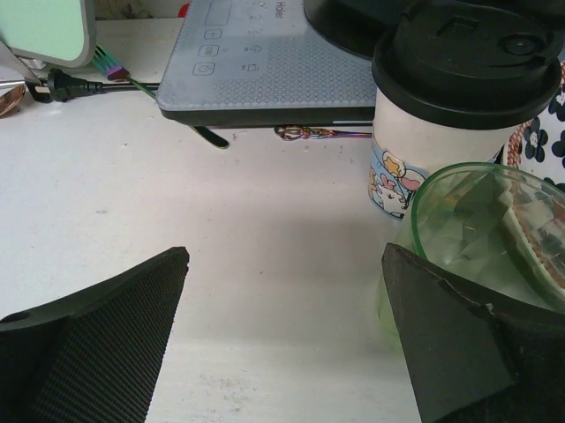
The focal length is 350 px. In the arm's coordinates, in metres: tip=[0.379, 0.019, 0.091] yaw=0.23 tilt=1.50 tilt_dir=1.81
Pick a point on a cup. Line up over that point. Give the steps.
Cup: pixel (460, 77)
Spot straight below the gripper: (285, 320)
Offset right in the image ≈ 0.083 m
Offset up in the image ≈ 0.062 m
Image right, in the arm's axes = (cos(yaw), sin(yaw)) = (cos(0.23), sin(0.23)) = (0.974, 0.228)
Image up, in the arm's axes = (-sin(yaw), cos(yaw)) = (-0.228, 0.974)
Move = offset right · image right + offset up · image up = 0.083 · (0.974, 0.228) + 0.062 · (-0.228, 0.974) = (0.067, 0.079) m
New position = tip + move = (0.379, 0.019) + (0.067, 0.079) = (0.446, 0.098) m
Length of the move = √(0.067² + 0.079²) = 0.104 m
Lined up already (within 0.02 m)? 0.104 ≥ 0.02, so no
